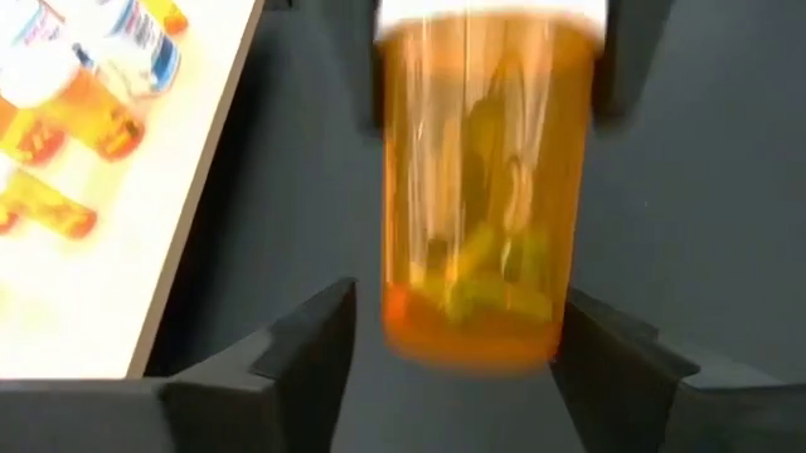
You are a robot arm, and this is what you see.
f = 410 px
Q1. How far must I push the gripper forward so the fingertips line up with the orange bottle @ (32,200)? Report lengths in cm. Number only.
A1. 13.0

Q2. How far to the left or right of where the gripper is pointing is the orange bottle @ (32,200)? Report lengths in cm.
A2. left 22.9

